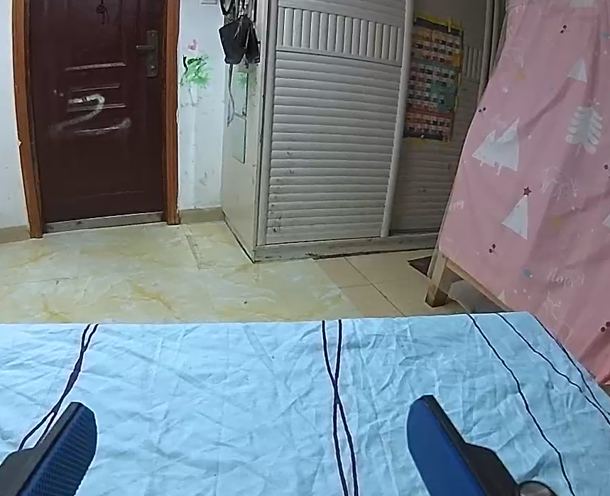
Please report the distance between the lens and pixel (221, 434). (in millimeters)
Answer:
264 millimeters
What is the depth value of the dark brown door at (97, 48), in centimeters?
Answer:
202 centimeters
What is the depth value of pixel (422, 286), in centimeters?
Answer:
213 centimeters
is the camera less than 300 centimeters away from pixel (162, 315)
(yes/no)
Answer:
Yes
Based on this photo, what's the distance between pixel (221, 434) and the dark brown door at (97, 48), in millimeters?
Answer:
2386 millimeters
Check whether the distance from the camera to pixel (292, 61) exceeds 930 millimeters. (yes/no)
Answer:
Yes
